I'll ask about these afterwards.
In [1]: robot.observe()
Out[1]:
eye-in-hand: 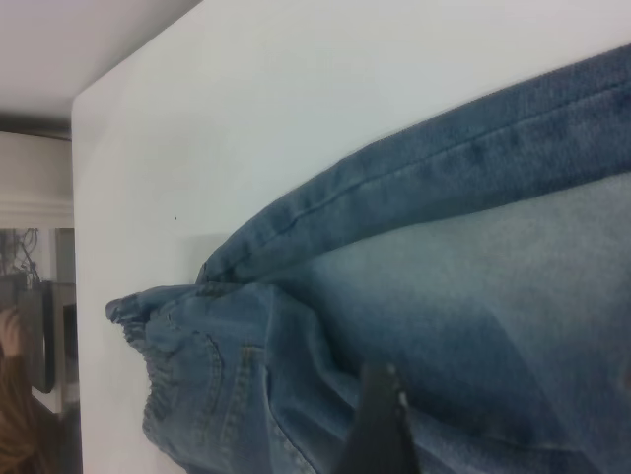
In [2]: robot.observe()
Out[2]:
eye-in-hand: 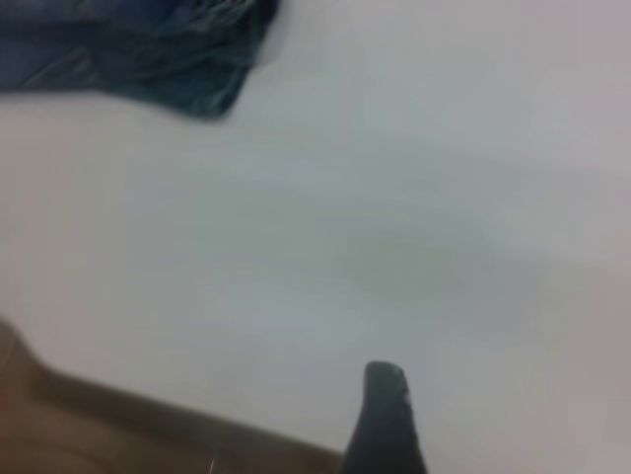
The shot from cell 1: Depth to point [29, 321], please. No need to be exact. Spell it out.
Sixty-five inches
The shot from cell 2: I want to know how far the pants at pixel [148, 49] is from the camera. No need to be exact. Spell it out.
Eighteen inches
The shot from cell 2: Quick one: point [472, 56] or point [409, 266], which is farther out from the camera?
Point [472, 56]
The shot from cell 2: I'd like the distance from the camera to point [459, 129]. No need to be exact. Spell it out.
Eighteen inches
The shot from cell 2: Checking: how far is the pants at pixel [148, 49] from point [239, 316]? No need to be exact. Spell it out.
Eight inches
